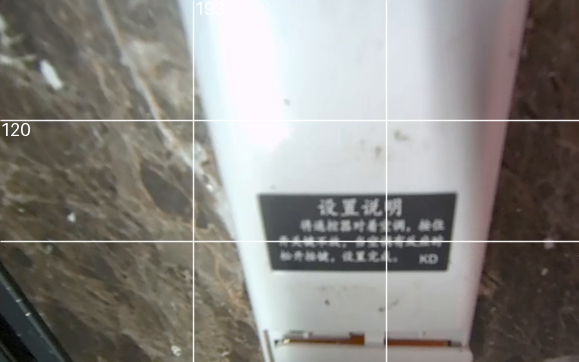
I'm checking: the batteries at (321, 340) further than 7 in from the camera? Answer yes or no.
No.

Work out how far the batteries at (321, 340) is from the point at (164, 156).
2.2 in.

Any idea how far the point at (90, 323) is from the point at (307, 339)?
3.0 in.

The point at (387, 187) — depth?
2.4 in.

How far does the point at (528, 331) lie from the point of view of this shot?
3.4 in.

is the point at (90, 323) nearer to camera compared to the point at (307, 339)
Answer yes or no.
No.

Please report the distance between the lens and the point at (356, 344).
3.1 in.

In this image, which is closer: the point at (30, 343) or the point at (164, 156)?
The point at (164, 156).

